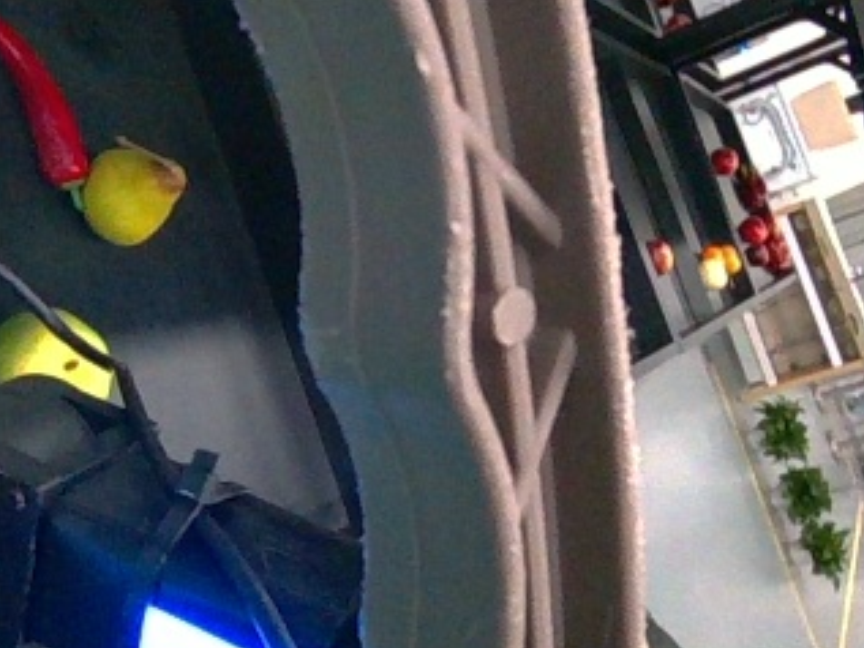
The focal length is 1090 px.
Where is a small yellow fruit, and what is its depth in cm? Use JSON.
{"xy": [132, 189], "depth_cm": 78.5}
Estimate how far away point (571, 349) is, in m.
0.07
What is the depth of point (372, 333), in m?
0.06
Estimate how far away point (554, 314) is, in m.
0.07
